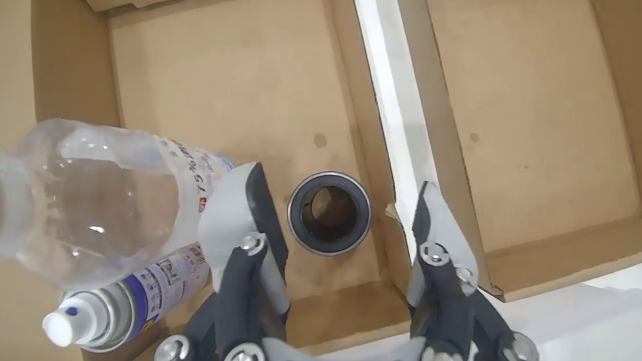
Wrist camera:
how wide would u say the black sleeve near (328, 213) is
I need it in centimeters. 5.0cm.
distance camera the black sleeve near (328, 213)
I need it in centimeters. 23.0cm.
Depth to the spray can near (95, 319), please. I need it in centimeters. 11.9cm.
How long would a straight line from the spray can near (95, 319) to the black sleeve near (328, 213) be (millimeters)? 157mm.
